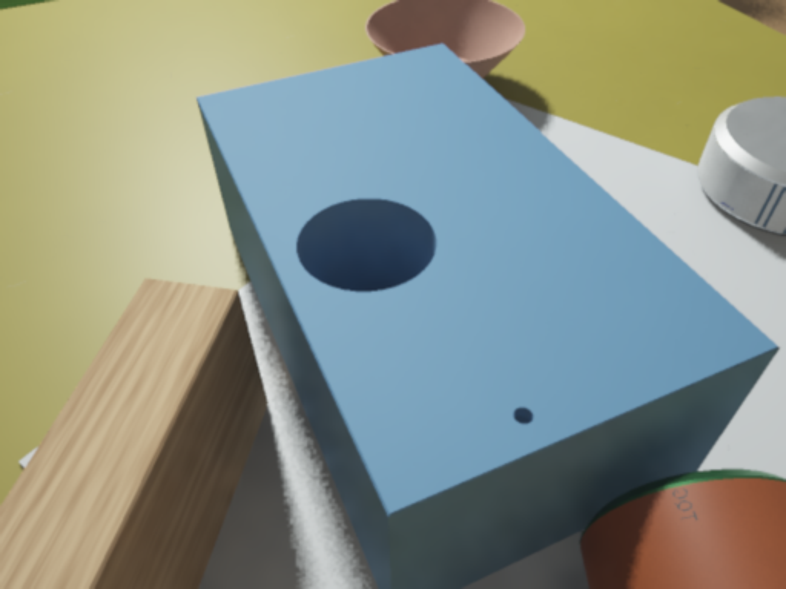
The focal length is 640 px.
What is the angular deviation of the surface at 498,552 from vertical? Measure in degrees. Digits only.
0

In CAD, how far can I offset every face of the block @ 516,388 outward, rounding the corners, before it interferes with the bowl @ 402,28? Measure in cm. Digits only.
5.3

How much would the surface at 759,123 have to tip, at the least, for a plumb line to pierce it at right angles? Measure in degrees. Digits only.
0

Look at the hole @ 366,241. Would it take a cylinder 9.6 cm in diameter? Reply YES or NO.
NO

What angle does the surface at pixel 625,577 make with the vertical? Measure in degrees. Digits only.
27

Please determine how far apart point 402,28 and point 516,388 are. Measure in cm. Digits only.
34.1

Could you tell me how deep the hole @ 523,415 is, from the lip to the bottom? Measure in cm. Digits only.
0.4

